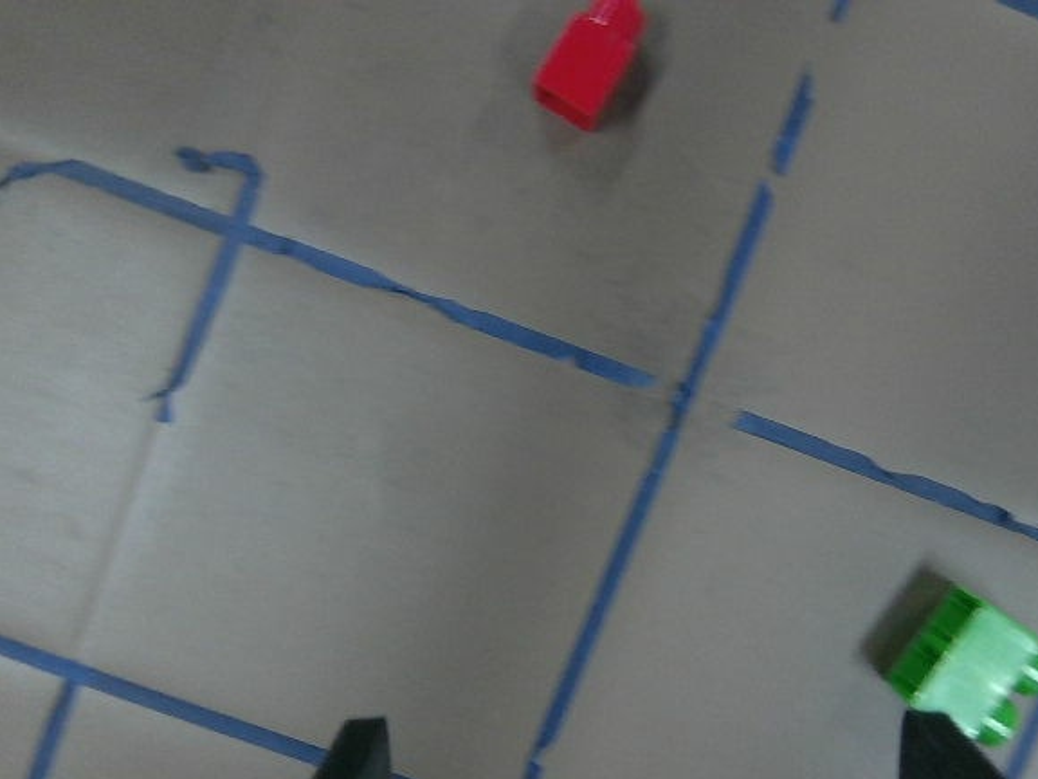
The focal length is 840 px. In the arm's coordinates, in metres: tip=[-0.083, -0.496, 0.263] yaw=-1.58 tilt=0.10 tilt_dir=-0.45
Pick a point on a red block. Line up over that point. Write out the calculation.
Red block: pixel (584, 67)
Where the gripper would land: (586, 540)
Error right in the image ~ 0.002 m
Error up in the image ~ 0.220 m
Image right, in the arm's axes = (cos(yaw), sin(yaw)) = (cos(-1.58), sin(-1.58)) = (-0.009, -1.000)
Image up, in the arm's axes = (-sin(yaw), cos(yaw)) = (1.000, -0.009)
Move = error right * image right + error up * image up = 0.002 * (-0.009, -1.000) + 0.220 * (1.000, -0.009) = (0.220, -0.004) m
Goal = tip + move = (-0.083, -0.496) + (0.220, -0.004) = (0.137, -0.500) m
Length of the move = sqrt(0.220**2 + (-0.004)**2) = 0.220 m
Already lined up (within 0.02 m)? 0.220 >= 0.02, so no
